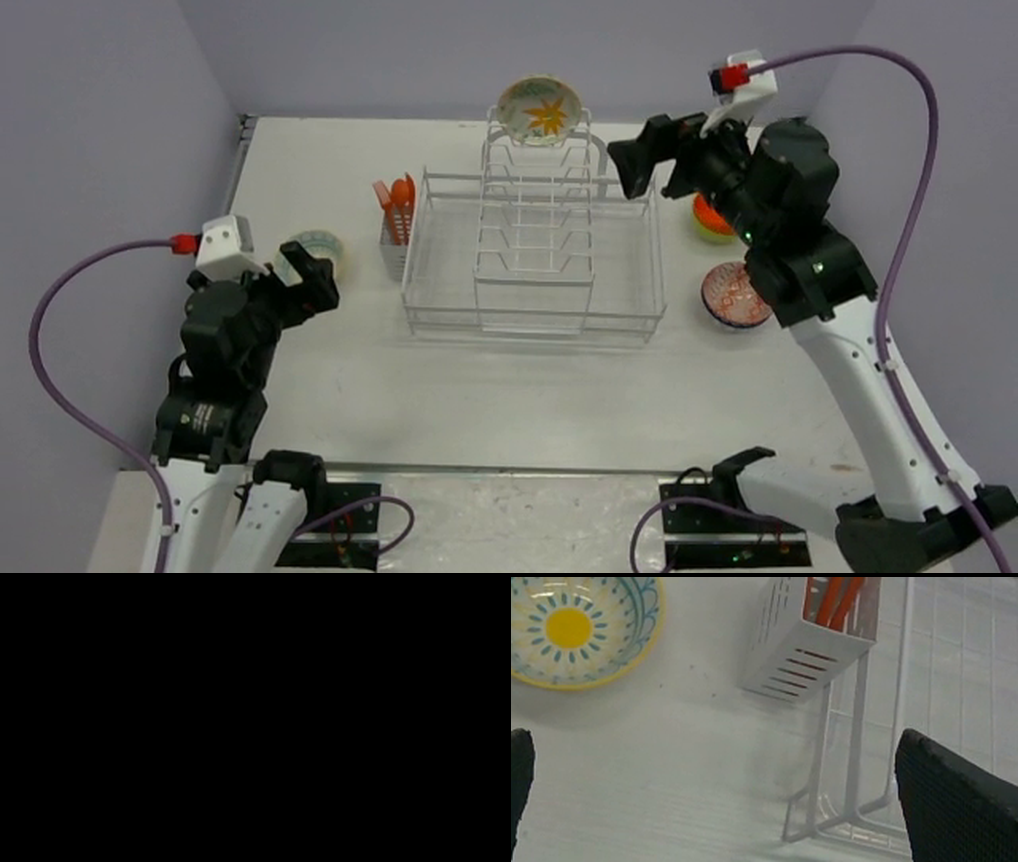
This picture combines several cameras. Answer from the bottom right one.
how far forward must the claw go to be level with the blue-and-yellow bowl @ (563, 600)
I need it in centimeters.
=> Ignoring sideways offset, the blue-and-yellow bowl @ (563, 600) is ahead of the fingertips along the approach axis by 23.4 centimeters.
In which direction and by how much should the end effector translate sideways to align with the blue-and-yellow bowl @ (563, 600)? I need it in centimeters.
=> I need to move sideways to line up with the blue-and-yellow bowl @ (563, 600), and the move is 11.3 centimeters left.
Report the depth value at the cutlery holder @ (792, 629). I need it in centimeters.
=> The camera sees the cutlery holder @ (792, 629) at a depth of 34.7 centimeters.
